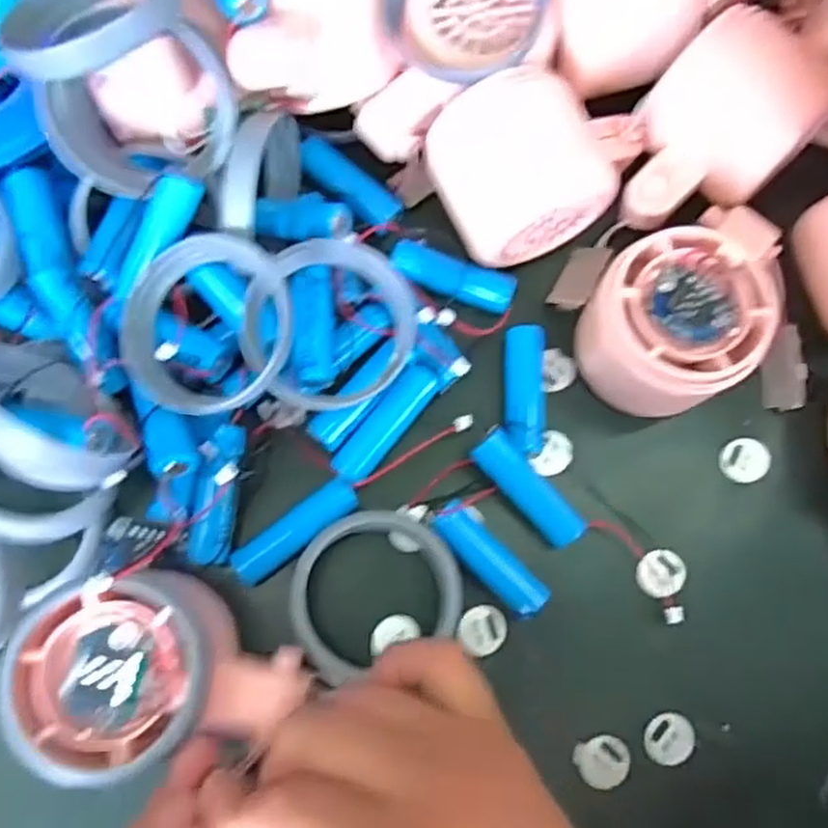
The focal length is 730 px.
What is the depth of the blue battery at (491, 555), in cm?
26.5
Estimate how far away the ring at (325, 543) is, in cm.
25.4
